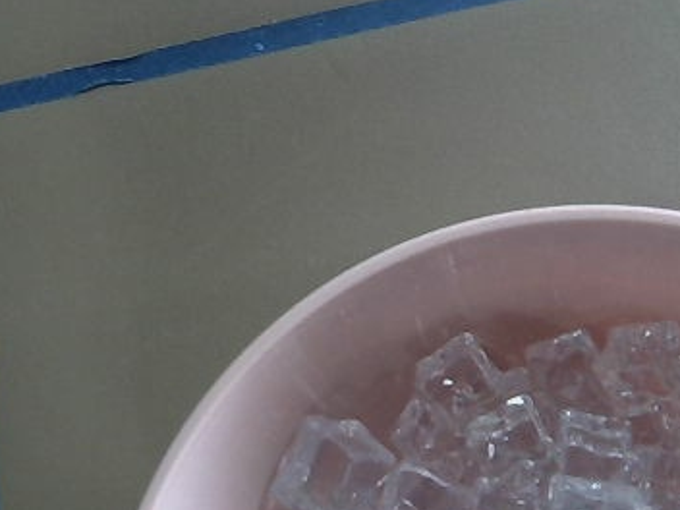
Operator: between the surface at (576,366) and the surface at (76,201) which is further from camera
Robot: the surface at (76,201)
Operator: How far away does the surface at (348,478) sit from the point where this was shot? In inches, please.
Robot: 9 in
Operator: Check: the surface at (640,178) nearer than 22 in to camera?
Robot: yes
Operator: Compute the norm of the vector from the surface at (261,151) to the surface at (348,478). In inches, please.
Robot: 5 in
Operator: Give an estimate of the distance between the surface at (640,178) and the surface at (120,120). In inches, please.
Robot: 7 in
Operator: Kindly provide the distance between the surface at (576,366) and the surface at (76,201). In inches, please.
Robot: 7 in
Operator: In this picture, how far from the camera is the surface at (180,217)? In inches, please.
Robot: 12 in
